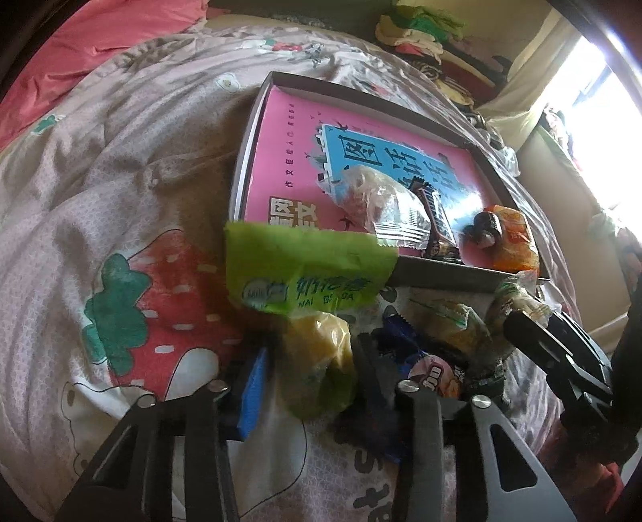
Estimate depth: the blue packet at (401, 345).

Close to 0.118 m.

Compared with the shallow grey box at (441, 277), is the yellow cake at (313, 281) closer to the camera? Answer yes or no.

yes

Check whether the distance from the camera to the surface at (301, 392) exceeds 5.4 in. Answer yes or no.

no

